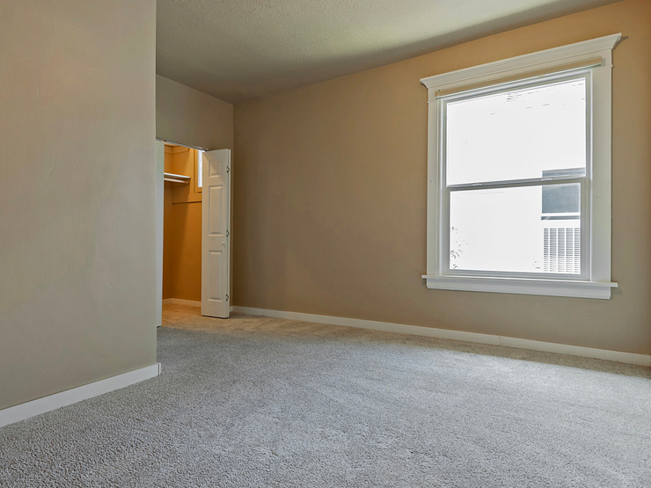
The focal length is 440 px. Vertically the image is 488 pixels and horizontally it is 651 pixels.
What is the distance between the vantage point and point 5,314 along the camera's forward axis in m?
2.12

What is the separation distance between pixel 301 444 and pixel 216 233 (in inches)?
150

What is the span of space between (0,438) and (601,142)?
4.46 meters

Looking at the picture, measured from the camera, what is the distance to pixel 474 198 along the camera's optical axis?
4.30 m

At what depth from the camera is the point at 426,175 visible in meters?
4.48

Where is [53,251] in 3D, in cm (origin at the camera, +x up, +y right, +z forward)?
(-5, -155, 235)

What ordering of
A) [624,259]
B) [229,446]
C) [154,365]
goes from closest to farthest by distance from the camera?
1. [229,446]
2. [154,365]
3. [624,259]

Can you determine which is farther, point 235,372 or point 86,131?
point 235,372

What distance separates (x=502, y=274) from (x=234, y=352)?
2476 millimetres

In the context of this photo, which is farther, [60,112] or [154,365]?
[154,365]

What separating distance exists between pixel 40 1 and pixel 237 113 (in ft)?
11.5

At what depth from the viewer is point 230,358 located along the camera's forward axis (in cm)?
349

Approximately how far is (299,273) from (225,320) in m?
1.06

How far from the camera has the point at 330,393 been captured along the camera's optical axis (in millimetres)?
2746

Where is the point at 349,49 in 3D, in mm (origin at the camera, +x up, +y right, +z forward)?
(1901, 221, 4331)

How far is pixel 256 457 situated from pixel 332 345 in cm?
219

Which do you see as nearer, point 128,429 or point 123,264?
point 128,429

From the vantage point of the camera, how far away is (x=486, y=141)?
4.24 meters

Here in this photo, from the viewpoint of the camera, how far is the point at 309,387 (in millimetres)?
2849

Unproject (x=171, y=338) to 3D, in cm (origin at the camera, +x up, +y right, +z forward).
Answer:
(-92, -151, 418)

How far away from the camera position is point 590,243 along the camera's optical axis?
3.77m

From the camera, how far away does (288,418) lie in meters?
2.33

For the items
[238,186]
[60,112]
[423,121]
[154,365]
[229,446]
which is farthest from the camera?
[238,186]
